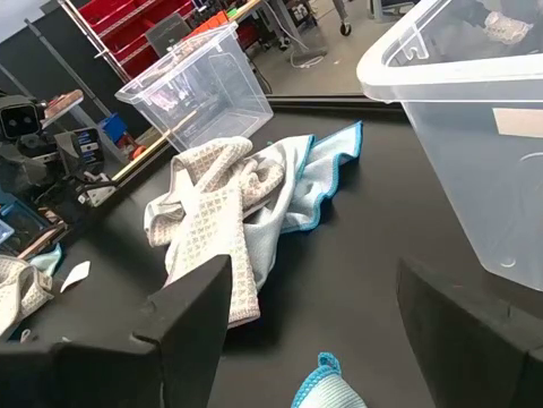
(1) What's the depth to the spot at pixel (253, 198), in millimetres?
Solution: Approximately 352 mm.
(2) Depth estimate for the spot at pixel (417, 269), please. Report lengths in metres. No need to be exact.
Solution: About 0.09 m.
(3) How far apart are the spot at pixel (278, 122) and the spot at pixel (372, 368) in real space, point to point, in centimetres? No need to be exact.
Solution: ~43 cm
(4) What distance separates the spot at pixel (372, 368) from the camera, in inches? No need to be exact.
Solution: Roughly 8 in.
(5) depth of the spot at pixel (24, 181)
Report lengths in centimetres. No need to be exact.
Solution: 47 cm from the camera.
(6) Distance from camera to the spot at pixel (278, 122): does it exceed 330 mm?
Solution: Yes.
